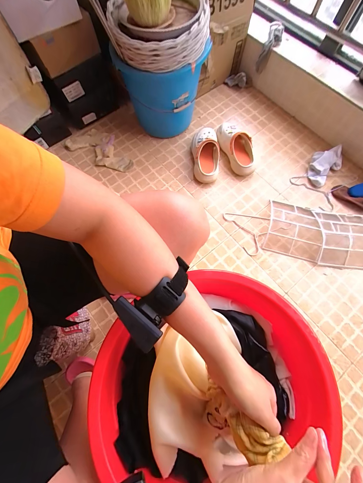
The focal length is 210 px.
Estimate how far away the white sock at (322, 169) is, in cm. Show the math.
Edges: (341, 146), (308, 180)
True size ≈ 21.3 cm
Size in pixels = √((341 − 308)² + (180 − 146)²) = 47 px
Depth = focal length × true size ÷ size in pixels = 210 × 21.3 ÷ 47 = 95.2 cm
